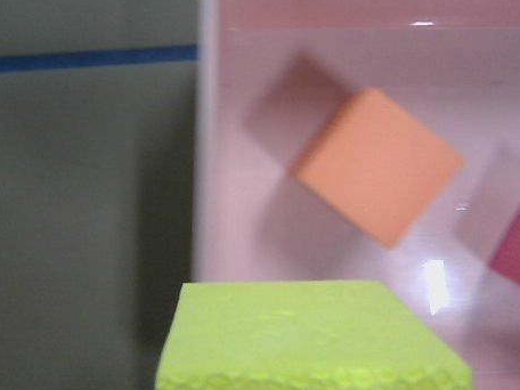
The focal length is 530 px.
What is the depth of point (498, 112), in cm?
34.1
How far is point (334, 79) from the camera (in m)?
0.33
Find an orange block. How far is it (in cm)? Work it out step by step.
Location: (375, 164)
Opposite edges: (340, 211), (415, 119)
Apparent span = sqrt((415 - 340)**2 + (211 - 119)**2) = 119 px
Actual span ~ 6.2 cm
Distance from the camera = focal length * actual span / apparent span = 530 * 6.2 / 119 = 27.6 cm
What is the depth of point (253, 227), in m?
0.33
